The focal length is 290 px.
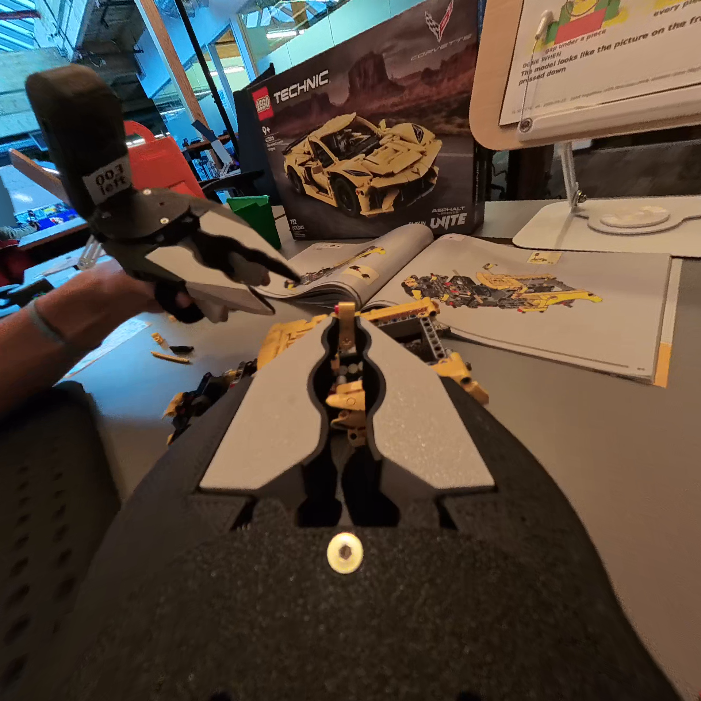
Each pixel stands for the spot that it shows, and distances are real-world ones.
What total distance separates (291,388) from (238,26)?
22.572 ft

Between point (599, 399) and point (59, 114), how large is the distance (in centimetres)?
37.7

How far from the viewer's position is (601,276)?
0.30m

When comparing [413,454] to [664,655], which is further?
[664,655]

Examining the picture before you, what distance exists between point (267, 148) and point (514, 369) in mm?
584

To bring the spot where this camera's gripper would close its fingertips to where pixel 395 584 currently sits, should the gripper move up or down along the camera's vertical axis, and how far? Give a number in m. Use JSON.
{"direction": "down", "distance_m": 0.052}

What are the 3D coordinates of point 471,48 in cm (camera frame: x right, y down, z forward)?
(13.8, -34.3, 33.4)

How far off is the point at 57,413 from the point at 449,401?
411 mm

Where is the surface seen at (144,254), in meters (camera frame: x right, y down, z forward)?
(-0.155, -0.072, 0.221)

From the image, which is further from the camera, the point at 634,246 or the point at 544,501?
the point at 634,246

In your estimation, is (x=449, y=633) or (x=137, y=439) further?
(x=137, y=439)

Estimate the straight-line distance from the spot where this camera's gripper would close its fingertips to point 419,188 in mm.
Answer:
393

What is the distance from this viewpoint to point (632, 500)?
0.499 ft

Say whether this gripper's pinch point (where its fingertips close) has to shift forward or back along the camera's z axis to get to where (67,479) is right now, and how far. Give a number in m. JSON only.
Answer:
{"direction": "forward", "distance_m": 0.084}

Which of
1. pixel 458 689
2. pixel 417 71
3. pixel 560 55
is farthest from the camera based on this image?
pixel 417 71

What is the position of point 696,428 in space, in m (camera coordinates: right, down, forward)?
(0.201, 0.045, 0.171)

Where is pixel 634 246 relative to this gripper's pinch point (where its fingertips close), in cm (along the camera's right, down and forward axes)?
(30.9, -9.8, 16.7)

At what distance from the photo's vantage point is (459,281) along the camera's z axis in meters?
0.34

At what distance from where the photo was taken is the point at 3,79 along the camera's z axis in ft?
13.81

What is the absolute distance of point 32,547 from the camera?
0.638ft

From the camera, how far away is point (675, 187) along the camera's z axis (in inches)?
75.11

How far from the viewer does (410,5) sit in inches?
122.19

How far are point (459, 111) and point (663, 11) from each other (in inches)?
7.10

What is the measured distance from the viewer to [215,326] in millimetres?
431

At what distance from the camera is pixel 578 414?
194mm

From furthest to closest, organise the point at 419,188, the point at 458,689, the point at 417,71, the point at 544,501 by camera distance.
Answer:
the point at 419,188
the point at 417,71
the point at 544,501
the point at 458,689

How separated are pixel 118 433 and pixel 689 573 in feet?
1.36
